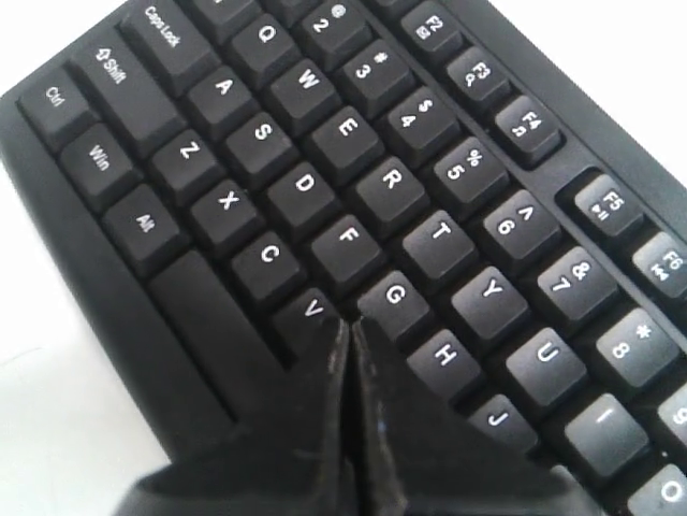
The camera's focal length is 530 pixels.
**Question:** What's the range from the camera to the spot at 521,263? [metres]
**Answer:** 0.132

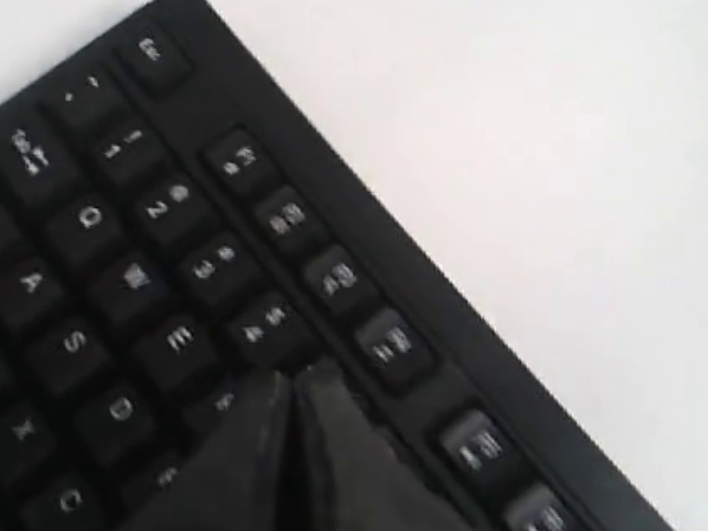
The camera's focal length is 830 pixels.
**Question:** What's the range from the camera to the spot at 153,407? [metres]
**Answer:** 0.178

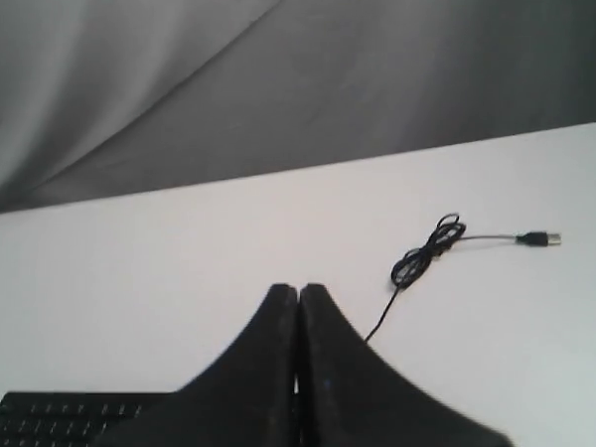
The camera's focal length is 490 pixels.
**Question:** What's the range from the camera to the spot at 353,268? [metres]
**Answer:** 0.560

